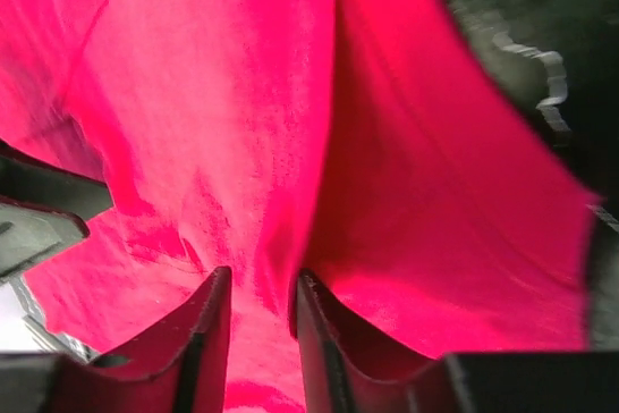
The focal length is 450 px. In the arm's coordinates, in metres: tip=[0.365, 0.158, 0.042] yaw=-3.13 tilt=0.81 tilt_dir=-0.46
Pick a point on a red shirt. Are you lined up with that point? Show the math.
Red shirt: at (239, 111)
Where the gripper would land if lowered straight down: (302, 249)
Offset right in the image ~ -0.034 m
Offset up in the image ~ 0.043 m
Image right, in the arm's axes = (cos(yaw), sin(yaw)) = (cos(-3.13), sin(-3.13)) = (-1.000, -0.012)
Image up, in the arm's axes = (-sin(yaw), cos(yaw)) = (0.012, -1.000)
Move = offset right * image right + offset up * image up = -0.034 * (-1.000, -0.012) + 0.043 * (0.012, -1.000) = (0.035, -0.043) m
Target = tip + move = (0.365, 0.158) + (0.035, -0.043) = (0.400, 0.115) m
Length of the move = sqrt(0.035**2 + (-0.043)**2) = 0.055 m
Lined up (within 0.02 m)? 0.055 >= 0.02, so no
